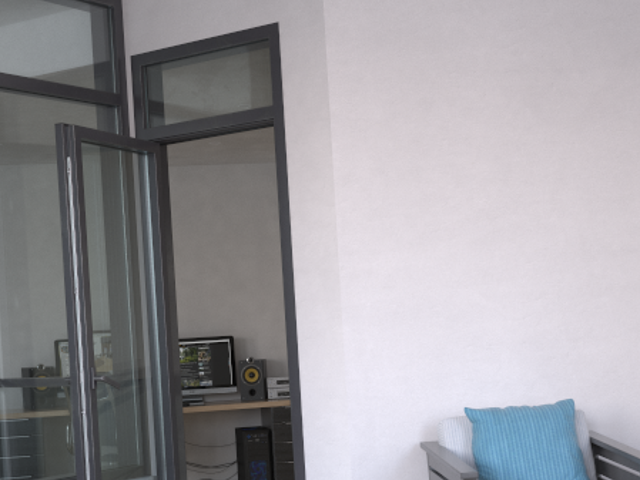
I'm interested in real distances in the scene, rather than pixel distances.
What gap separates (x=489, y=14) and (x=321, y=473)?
224 centimetres

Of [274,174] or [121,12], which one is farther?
[274,174]

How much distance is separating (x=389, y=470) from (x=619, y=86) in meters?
2.09

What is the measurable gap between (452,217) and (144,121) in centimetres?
164

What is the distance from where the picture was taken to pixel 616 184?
5966 millimetres

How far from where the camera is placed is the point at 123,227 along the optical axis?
5971mm

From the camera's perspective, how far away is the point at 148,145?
6.16m

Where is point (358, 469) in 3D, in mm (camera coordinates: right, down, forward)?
(173, 1029, 5611)

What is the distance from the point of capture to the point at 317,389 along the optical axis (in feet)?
18.7

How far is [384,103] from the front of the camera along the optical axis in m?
5.77

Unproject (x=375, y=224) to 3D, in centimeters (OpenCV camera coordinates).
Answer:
(25, -7, 572)

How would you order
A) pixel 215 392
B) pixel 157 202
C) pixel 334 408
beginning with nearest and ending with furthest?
1. pixel 334 408
2. pixel 157 202
3. pixel 215 392

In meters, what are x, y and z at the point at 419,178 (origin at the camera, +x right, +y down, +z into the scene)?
(0.45, -0.27, 5.78)

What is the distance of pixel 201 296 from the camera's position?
10382mm

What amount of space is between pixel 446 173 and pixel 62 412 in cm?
209

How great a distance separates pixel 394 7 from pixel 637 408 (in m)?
2.17

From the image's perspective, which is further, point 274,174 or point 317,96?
point 274,174

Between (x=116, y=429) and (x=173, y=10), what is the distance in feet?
6.72

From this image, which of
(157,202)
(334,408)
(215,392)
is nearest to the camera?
(334,408)

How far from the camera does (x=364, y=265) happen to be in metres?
5.69

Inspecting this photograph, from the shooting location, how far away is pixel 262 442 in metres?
9.82

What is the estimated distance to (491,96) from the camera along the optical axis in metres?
5.88

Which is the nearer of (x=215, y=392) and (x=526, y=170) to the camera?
(x=526, y=170)
